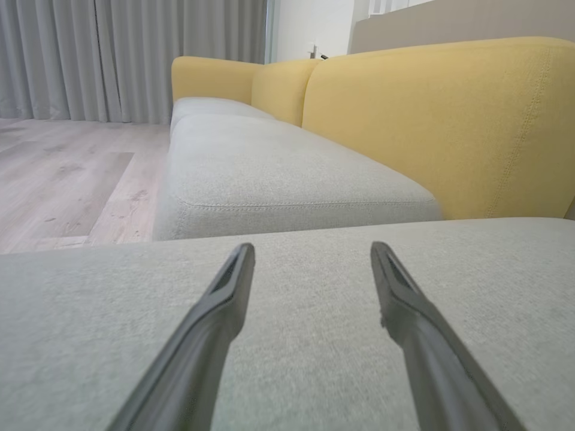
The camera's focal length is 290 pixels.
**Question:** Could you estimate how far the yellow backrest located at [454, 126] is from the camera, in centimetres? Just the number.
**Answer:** 64

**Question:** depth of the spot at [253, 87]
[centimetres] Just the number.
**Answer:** 246

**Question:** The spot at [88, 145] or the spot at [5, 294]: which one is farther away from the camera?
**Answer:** spot at [88, 145]

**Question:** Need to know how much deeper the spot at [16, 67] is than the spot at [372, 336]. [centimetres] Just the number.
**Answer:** 257

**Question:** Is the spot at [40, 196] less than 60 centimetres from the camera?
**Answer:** No

